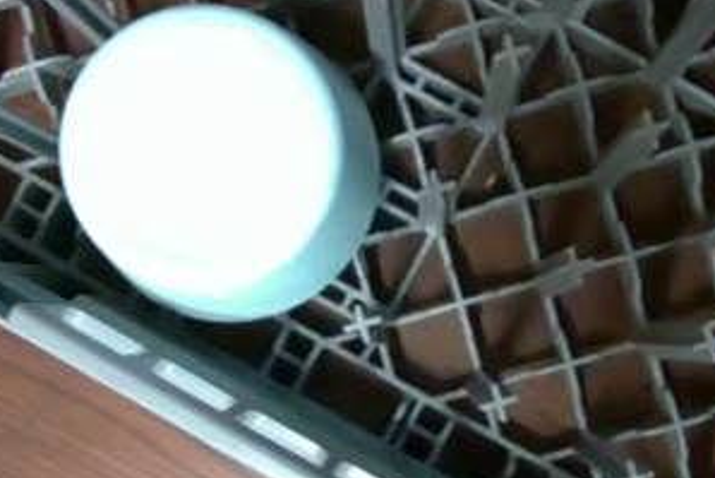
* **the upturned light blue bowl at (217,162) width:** 11.1 cm.
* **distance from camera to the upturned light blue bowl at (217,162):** 26.4 cm.
